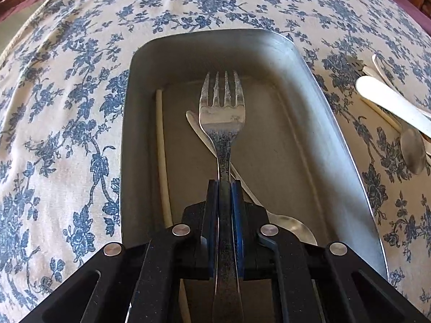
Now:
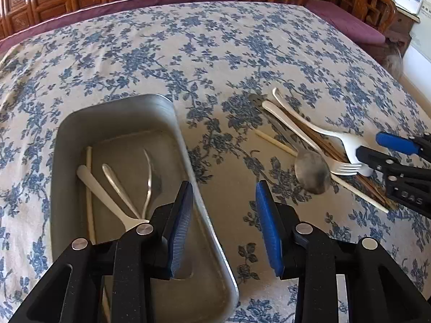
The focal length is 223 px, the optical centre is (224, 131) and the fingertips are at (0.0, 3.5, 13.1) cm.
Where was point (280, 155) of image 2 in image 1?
[384, 126]
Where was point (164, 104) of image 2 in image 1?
[276, 43]
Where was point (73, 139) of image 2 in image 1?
[147, 75]
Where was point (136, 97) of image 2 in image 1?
[245, 30]
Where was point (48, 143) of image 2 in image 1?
[103, 83]
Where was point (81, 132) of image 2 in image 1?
[158, 67]
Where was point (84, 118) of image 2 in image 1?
[166, 49]
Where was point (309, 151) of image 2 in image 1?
[410, 127]
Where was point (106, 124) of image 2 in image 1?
[193, 61]
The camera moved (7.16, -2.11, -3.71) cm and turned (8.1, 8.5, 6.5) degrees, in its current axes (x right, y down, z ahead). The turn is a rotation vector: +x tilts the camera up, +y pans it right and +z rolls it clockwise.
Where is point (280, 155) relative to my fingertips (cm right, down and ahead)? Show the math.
Match in image 1: (384, 126)
Lens distortion: too large to triangulate
Depth by eye ~ 24.5 cm
Right of the camera = (x - centre x) * depth / focal length = (280 - 224) * 24.5 / 223 = 6.2 cm
Down from the camera = (y - centre y) * depth / focal length = (155 - 131) * 24.5 / 223 = 2.6 cm
Offset = (right, down, depth) - fingertips = (6.2, 2.6, 24.5) - (0.0, 3.5, 13.1) = (6.2, -0.9, 11.4) cm
Is that point where the fingertips would close? no
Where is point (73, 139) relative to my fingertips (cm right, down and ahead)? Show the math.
Match in image 1: (147, 75)
Lens distortion: too large to triangulate
Depth by eye ~ 19.3 cm
Right of the camera ~ -15.8 cm
Down from the camera ~ 0.8 cm
Offset = (right, down, depth) - fingertips = (-15.8, 0.8, 19.3) - (0.0, 3.5, 13.1) = (-15.8, -2.7, 6.2) cm
Is that point where the fingertips would close? no
